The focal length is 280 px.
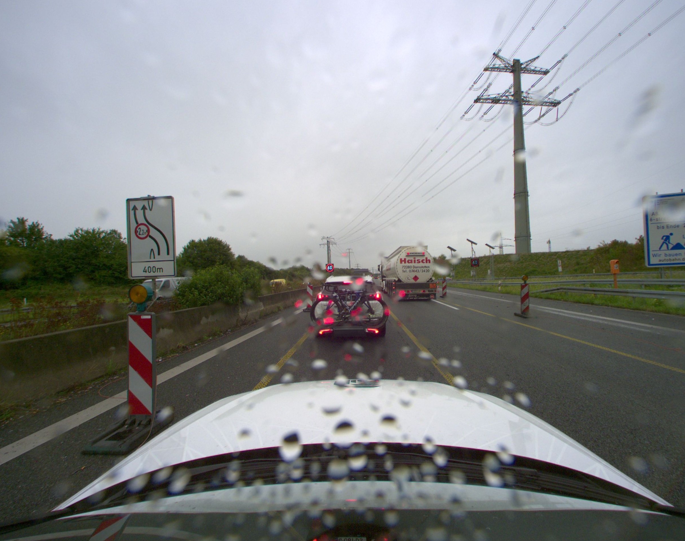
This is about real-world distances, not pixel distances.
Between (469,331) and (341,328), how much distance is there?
3.75 meters

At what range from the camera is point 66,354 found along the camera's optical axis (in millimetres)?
4062

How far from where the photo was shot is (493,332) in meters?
7.05

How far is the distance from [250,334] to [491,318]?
7959 millimetres

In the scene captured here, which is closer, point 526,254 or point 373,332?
point 373,332

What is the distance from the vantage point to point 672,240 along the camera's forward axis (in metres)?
15.3

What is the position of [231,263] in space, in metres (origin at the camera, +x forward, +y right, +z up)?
(70.05, -27.61, 1.61)

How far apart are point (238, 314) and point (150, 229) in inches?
135

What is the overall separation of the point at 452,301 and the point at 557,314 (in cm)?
609

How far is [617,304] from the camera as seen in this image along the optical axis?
1177 centimetres

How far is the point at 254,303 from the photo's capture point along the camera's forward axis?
10501 millimetres

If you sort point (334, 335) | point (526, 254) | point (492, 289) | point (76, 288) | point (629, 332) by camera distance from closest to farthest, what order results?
point (334, 335) → point (629, 332) → point (492, 289) → point (76, 288) → point (526, 254)

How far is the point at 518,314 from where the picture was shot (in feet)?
32.2

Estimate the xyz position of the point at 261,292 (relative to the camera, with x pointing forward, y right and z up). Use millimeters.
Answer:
(10397, -3024, -805)

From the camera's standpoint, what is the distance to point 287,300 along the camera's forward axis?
14.4 meters

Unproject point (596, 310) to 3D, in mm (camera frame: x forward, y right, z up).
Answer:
(10578, 10144, -1569)

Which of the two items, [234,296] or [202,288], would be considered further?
[234,296]

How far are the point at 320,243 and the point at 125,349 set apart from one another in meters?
8.65

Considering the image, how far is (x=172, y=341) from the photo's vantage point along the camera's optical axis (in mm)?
2955

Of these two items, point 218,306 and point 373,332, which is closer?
point 373,332

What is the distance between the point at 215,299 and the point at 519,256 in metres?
68.8

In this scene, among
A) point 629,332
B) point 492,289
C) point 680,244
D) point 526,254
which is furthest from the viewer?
point 526,254

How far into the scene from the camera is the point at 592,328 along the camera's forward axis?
716 centimetres
